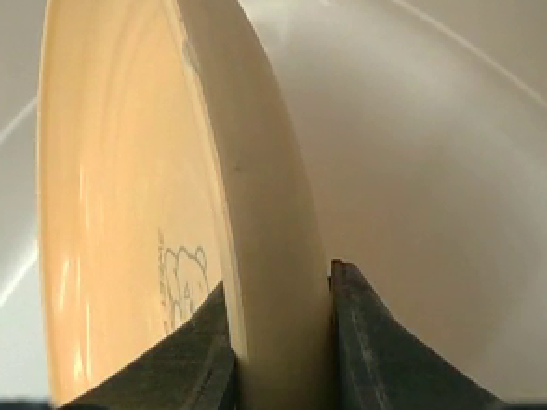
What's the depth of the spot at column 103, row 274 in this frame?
26.2 cm
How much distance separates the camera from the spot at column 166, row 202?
21.8 cm
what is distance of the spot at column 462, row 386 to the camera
8.4 cm
